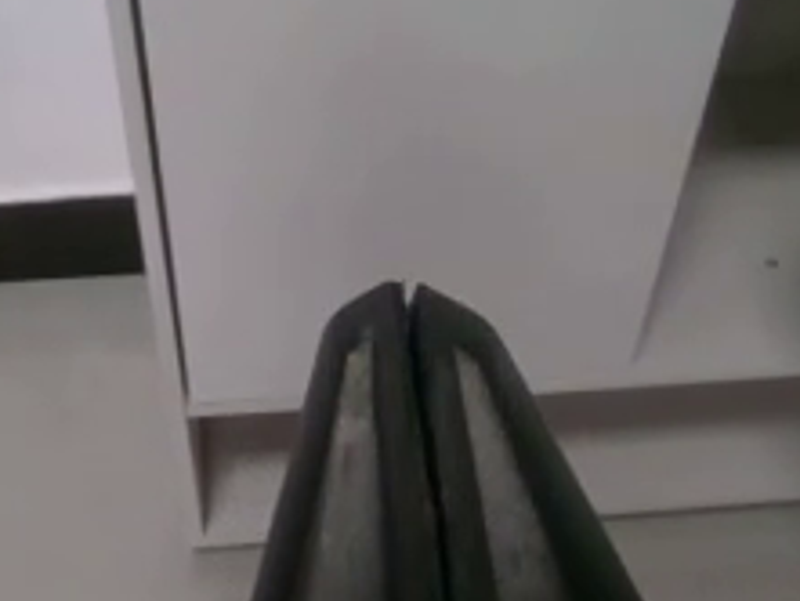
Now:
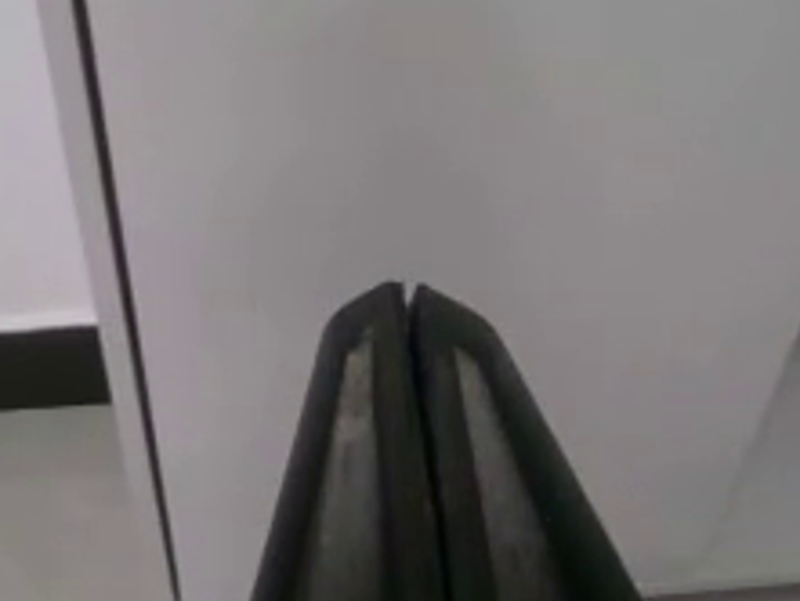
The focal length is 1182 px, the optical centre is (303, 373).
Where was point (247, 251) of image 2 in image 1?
[244, 26]
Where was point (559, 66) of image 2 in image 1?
out of view
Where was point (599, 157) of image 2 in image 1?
out of view
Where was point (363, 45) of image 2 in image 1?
out of view
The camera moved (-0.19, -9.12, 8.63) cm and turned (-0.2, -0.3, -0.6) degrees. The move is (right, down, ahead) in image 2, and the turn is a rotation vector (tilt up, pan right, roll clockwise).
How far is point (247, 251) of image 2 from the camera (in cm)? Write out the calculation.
In image 1: (244, 26)
Lens distortion: small
With the camera's turn undone = (244, 26) rotated by (0.2, 0.3, 0.6) degrees = (254, 21)
Shift in y = 21 - 251 = -230 px
Pixels from centre = 21 - 373 = -352 px
Depth = (focal length * move down - pixels from centre * move ahead) / shift = (1182 * (-9.12) - (-352) * 8.63) / (-230) = (-10779.84 - (-3037.76)) / (-230) = -7742.08 / (-230) = 33.7 cm
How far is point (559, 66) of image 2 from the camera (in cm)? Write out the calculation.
In image 1: out of view, so can't triangulate
Depth ~ 30.4 cm
